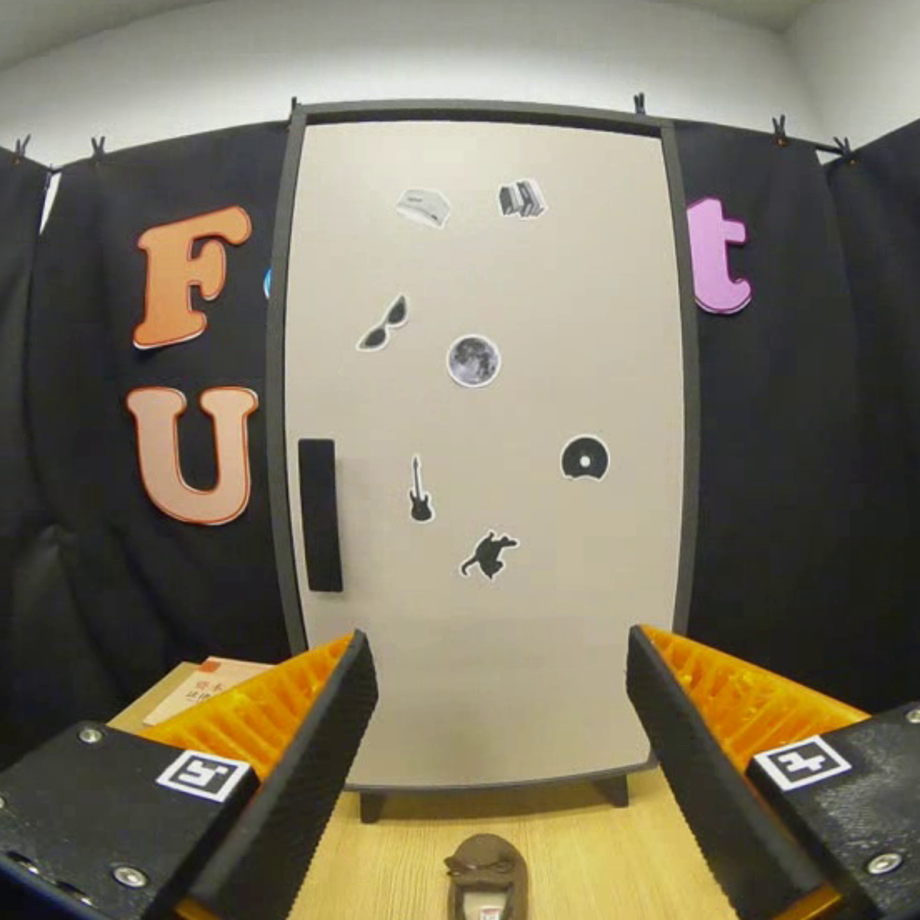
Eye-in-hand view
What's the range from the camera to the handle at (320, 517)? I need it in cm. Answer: 41.2 cm
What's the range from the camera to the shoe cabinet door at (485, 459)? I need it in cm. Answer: 45.0 cm
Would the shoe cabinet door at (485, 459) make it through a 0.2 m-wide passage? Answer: No
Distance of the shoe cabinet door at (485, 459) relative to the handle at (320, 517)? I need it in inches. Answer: 5.7 in
